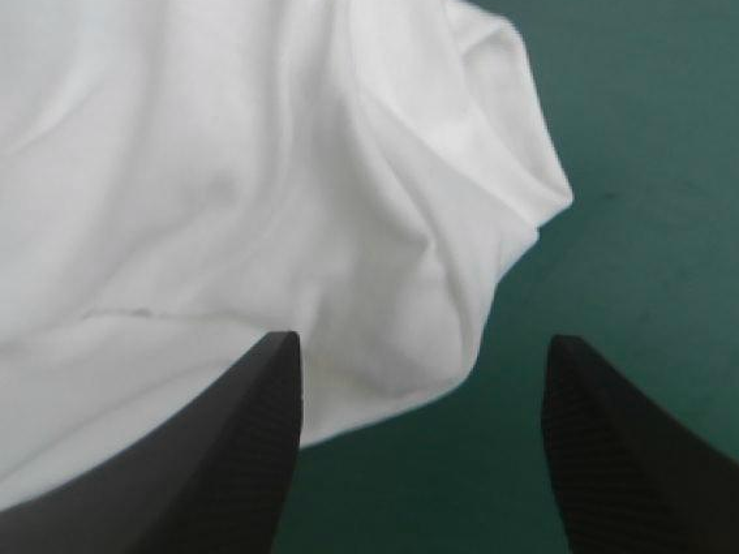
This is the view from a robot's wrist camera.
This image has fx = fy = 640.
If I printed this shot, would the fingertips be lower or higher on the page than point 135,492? higher
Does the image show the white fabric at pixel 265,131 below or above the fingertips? above
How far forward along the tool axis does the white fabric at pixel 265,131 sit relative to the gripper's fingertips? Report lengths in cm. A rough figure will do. around 6 cm
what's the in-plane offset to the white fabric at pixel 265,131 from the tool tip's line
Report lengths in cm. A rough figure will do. 4 cm left / 3 cm up
